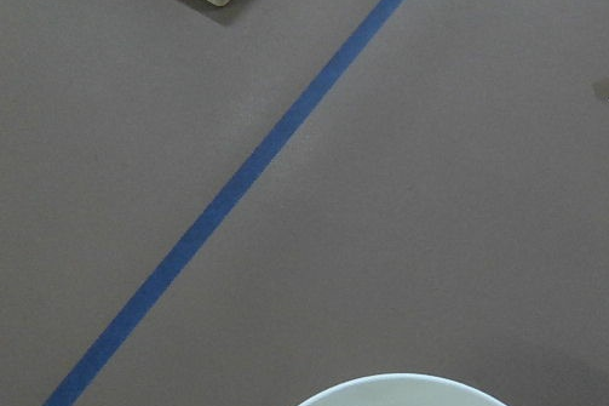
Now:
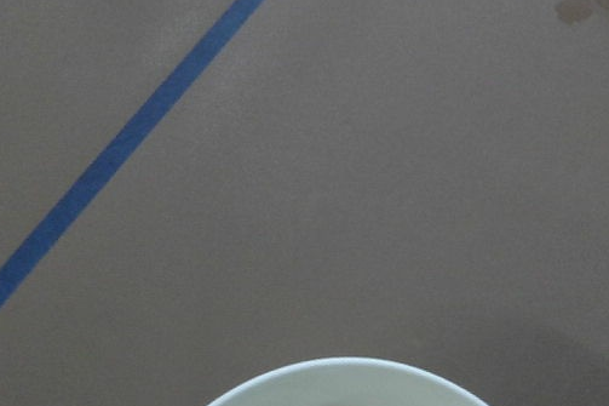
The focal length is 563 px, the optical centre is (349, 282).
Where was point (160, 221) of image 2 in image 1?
[251, 274]
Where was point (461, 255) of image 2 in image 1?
[512, 306]
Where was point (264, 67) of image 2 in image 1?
[338, 140]
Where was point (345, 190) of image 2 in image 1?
[410, 248]
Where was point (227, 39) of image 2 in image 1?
[305, 116]
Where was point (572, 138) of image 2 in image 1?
[608, 203]
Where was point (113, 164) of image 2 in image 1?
[210, 225]
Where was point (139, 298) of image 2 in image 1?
[235, 341]
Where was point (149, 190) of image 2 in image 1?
[241, 248]
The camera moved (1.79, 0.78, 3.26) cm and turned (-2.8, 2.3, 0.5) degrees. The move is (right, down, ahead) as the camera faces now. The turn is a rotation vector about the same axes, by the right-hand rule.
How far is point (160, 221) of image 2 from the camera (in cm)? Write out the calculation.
Match in image 1: (251, 274)
Lens distortion: small
Corrected for the turn = (251, 274) rotated by (2.8, -2.3, -0.5) degrees = (227, 247)
Shift in x = 227 − 160 = 67 px
Pixels from centre = 227 − 349 = -122 px
Depth = (focal length × move right − pixels from centre × move ahead) ÷ shift = (563 × 1.79 − (-122) × 3.26) ÷ 67 = (1007.77 − (-397.72)) ÷ 67 = 1405.49 ÷ 67 = 21.0 cm
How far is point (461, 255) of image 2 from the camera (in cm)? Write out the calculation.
Match in image 1: (512, 306)
Lens distortion: small
Corrected for the turn = (512, 306) rotated by (2.8, -2.3, -0.5) degrees = (488, 277)
Shift in x = 488 − 461 = 27 px
Pixels from centre = 488 − 349 = 139 px
Depth = (focal length × move right − pixels from centre × move ahead) ÷ shift = (563 × 1.79 − 139 × 3.26) ÷ 27 = (1007.77 − 453.14) ÷ 27 = 554.63 ÷ 27 = 20.5 cm
